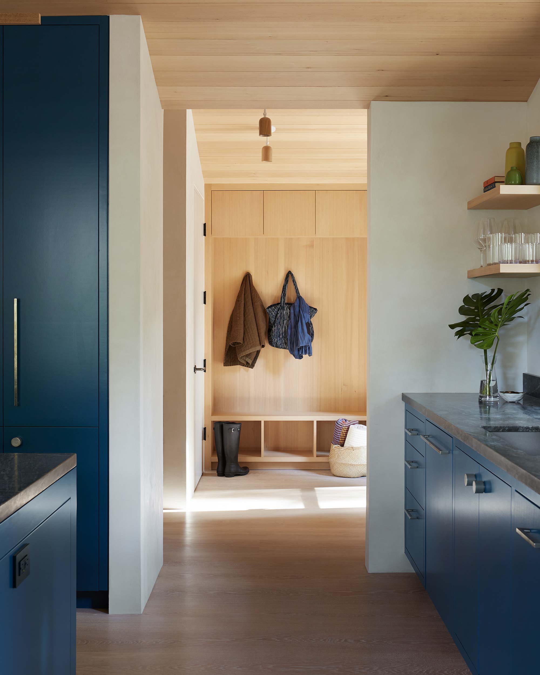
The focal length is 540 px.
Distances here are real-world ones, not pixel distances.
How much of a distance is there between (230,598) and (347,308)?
3.12 metres

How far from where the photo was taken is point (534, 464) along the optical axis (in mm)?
1328

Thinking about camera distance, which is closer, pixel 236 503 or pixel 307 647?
pixel 307 647

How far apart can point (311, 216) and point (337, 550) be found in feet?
9.57

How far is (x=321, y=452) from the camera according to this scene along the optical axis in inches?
195

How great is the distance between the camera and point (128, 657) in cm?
203

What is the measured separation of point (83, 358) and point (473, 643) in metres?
1.76

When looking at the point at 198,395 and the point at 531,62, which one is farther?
the point at 198,395

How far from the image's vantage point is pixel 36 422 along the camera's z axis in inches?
90.1

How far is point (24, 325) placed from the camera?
2.28 metres

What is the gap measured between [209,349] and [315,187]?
5.69 feet

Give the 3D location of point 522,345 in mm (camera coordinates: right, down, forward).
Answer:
(1269, 40, 2732)

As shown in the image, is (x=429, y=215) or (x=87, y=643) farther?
(x=429, y=215)

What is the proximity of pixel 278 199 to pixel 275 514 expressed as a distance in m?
2.69

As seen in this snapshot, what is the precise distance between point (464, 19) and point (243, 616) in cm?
268

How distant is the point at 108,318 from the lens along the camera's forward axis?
2.28 metres

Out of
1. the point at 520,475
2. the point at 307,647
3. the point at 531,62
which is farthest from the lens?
the point at 531,62

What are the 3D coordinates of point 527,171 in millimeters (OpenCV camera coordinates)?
(1142, -734, 2406)

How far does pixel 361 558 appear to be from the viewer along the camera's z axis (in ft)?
9.50

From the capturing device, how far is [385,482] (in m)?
2.74

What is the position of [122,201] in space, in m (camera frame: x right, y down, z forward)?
(-0.62, -0.57, 2.27)

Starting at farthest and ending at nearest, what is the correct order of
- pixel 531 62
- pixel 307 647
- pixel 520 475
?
pixel 531 62, pixel 307 647, pixel 520 475

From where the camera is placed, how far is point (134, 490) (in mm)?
2291
